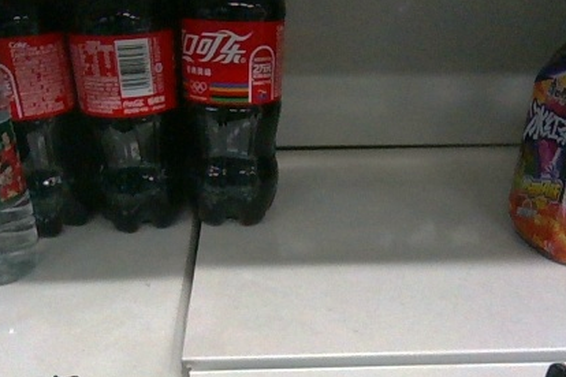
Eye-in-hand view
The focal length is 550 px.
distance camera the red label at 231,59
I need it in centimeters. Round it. It's about 39 centimeters away.
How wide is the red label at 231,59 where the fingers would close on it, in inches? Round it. 3 inches, roughly.
